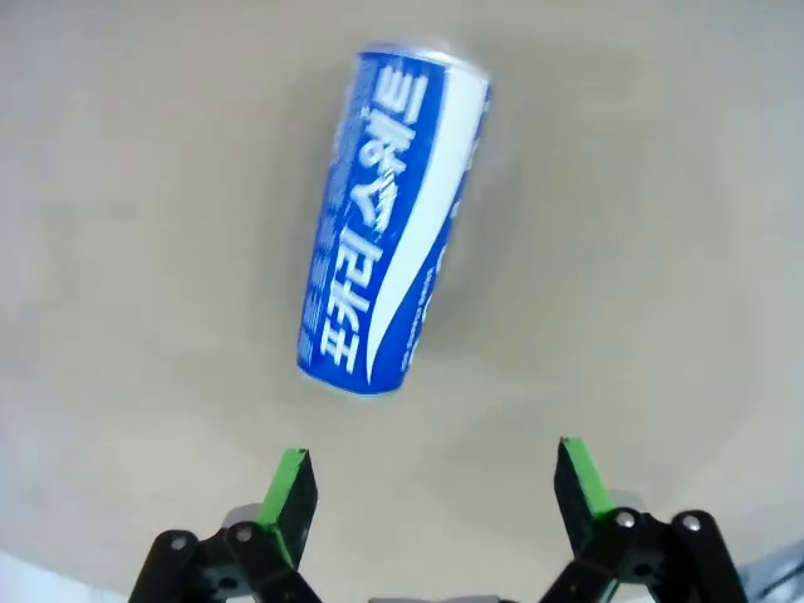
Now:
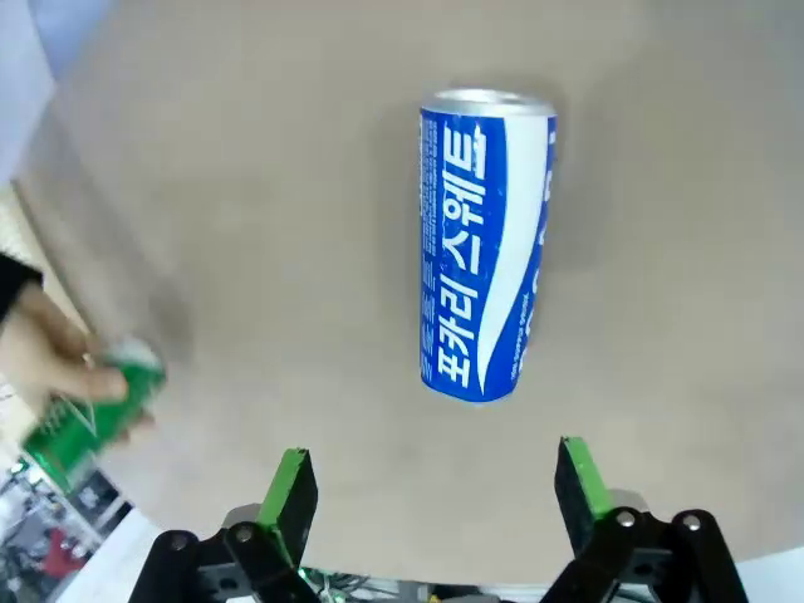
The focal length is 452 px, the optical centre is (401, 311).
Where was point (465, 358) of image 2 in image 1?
[354, 334]
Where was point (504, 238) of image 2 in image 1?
[422, 192]
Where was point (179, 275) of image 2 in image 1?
[41, 231]
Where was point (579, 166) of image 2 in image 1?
[498, 156]
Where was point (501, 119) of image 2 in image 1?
[445, 68]
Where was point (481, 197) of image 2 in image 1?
[409, 141]
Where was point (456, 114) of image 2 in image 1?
[400, 56]
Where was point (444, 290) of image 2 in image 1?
[342, 249]
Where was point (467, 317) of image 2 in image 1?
[365, 282]
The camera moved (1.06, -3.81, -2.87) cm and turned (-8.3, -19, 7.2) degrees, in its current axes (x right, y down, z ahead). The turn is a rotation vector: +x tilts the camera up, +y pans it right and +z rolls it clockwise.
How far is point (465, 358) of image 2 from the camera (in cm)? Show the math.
Match in image 1: (354, 334)
Lens distortion: small
With the camera's turn undone = (354, 334) rotated by (8.3, 19, -7.2) degrees = (505, 264)
Shift in y = 264 - 358 = -94 px
Pixels from centre = 264 - 311 = -47 px
Depth = (focal length * move down - pixels from centre * move ahead) / shift = (452 * (-3.81) - (-47) * (-2.87)) / (-94) = (-1722.12 - 134.89) / (-94) = -1857.01 / (-94) = 19.8 cm
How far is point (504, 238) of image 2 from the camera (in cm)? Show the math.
Match in image 1: (422, 192)
Lens distortion: small
With the camera's turn undone = (422, 192) rotated by (8.3, 19, -7.2) degrees = (564, 95)
Shift in y = 95 - 238 = -143 px
Pixels from centre = 95 - 311 = -216 px
Depth = (focal length * move down - pixels from centre * move ahead) / shift = (452 * (-3.81) - (-216) * (-2.87)) / (-143) = (-1722.12 - 619.92) / (-143) = -2342.04 / (-143) = 16.4 cm
